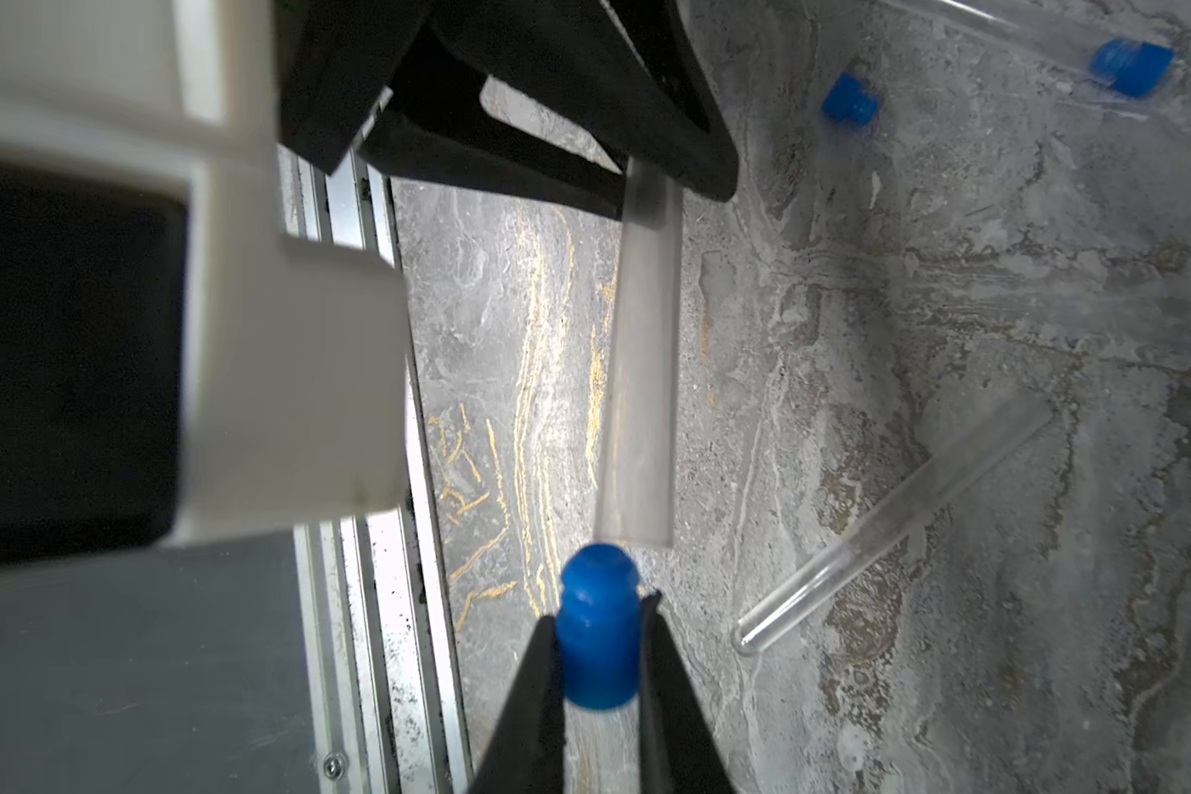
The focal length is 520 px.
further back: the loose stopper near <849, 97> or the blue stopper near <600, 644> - The loose stopper.
